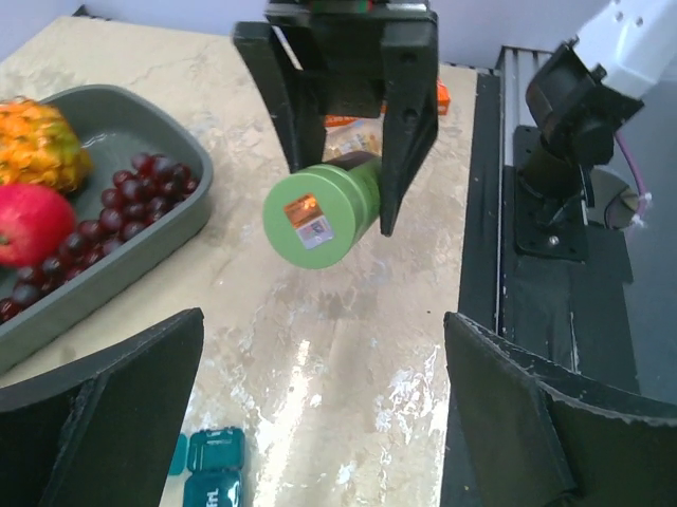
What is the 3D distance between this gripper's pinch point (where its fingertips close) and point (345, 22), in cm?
14.1

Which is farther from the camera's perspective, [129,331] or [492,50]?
[492,50]

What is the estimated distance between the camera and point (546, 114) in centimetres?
36.9

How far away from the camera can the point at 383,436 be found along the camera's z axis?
32.2 cm

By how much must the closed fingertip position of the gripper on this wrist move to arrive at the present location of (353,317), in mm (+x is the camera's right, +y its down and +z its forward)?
(16, 31, 233)

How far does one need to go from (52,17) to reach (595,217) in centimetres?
87.3

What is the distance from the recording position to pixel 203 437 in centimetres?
29.9

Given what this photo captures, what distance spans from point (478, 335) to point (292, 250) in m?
0.118

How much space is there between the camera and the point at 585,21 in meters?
0.582

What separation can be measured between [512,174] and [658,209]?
158 millimetres

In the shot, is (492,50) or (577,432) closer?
(577,432)

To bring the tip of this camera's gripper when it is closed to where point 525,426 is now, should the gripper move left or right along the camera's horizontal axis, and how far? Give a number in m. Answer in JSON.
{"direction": "right", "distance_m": 0.046}

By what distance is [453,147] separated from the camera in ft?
1.689

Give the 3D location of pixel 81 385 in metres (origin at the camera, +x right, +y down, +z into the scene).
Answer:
(-0.053, 0.026, 0.082)

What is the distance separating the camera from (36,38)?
65.3cm

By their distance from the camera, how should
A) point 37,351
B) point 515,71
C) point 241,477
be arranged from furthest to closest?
point 515,71, point 37,351, point 241,477

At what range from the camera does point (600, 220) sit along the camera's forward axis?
43.9 cm

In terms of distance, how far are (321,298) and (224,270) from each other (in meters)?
0.101

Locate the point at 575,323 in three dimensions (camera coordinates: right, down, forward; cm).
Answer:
(20.9, 6.1, 37.0)

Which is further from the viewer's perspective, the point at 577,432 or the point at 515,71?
the point at 515,71

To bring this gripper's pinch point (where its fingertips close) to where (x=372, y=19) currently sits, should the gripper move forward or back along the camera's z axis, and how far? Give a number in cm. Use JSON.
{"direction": "forward", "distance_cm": 3.8}

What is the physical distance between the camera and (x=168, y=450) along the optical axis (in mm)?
118

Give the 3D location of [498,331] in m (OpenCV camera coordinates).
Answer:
(0.140, 0.068, 0.376)

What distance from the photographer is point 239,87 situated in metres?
0.583

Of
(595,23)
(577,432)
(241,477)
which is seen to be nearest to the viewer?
(577,432)

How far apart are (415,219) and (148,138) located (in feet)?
1.080

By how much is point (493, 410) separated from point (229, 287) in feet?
1.086
